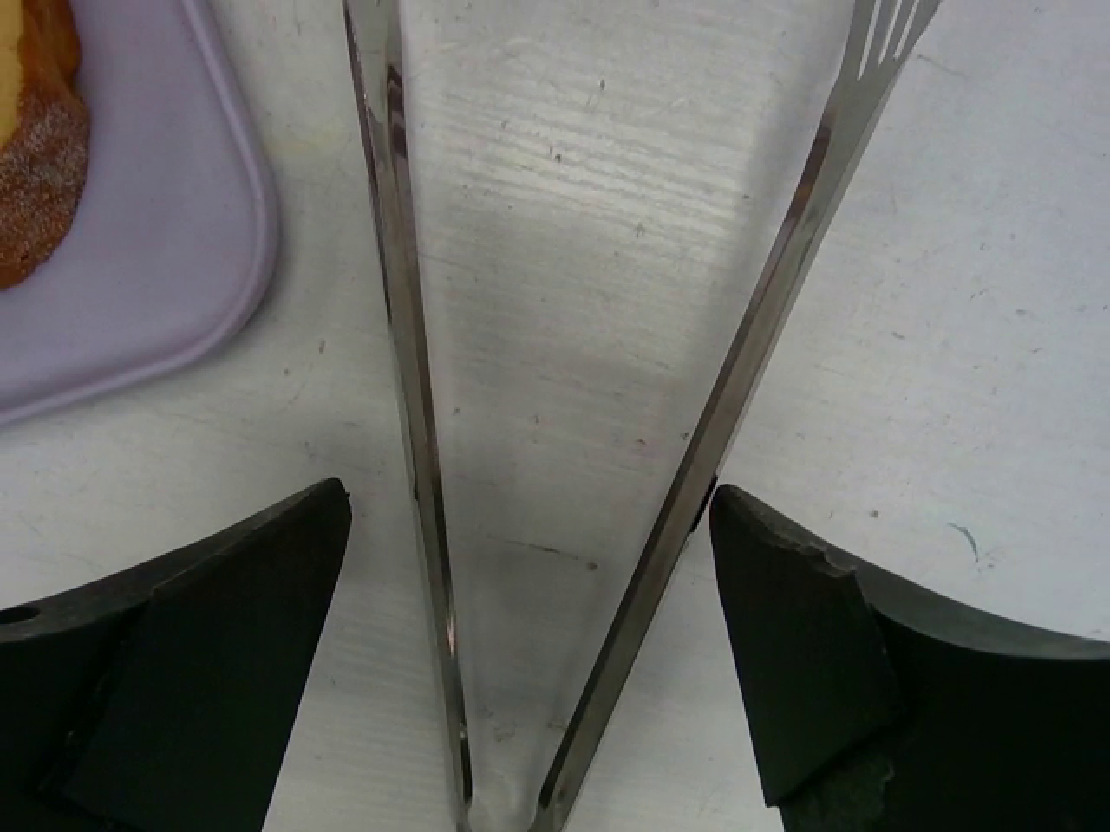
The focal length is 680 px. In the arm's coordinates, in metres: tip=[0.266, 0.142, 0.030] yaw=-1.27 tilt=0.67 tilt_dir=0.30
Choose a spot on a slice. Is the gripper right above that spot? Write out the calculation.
Slice: at (44, 113)
Spot straight below the gripper: (529, 476)
Offset right in the image ~ -0.090 m
Offset up in the image ~ 0.077 m
Image right, in the arm's axes = (cos(yaw), sin(yaw)) = (cos(-1.27), sin(-1.27)) = (0.296, -0.955)
Image up, in the arm's axes = (-sin(yaw), cos(yaw)) = (0.955, 0.296)
Move = offset right * image right + offset up * image up = -0.090 * (0.296, -0.955) + 0.077 * (0.955, 0.296) = (0.047, 0.109) m
Goal = tip + move = (0.266, 0.142) + (0.047, 0.109) = (0.313, 0.251) m
Distance to move = sqrt(0.047**2 + 0.109**2) = 0.119 m
Lined up (within 0.02 m)? 0.119 >= 0.02, so no
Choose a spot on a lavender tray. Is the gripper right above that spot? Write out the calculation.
Lavender tray: at (160, 273)
Spot straight below the gripper: (529, 476)
Offset right in the image ~ -0.082 m
Offset up in the image ~ 0.049 m
Image right, in the arm's axes = (cos(yaw), sin(yaw)) = (cos(-1.27), sin(-1.27)) = (0.296, -0.955)
Image up, in the arm's axes = (-sin(yaw), cos(yaw)) = (0.955, 0.296)
Move = offset right * image right + offset up * image up = -0.082 * (0.296, -0.955) + 0.049 * (0.955, 0.296) = (0.023, 0.093) m
Goal = tip + move = (0.266, 0.142) + (0.023, 0.093) = (0.289, 0.235) m
Distance to move = sqrt(0.023**2 + 0.093**2) = 0.096 m
Lined up (within 0.02 m)? 0.096 >= 0.02, so no
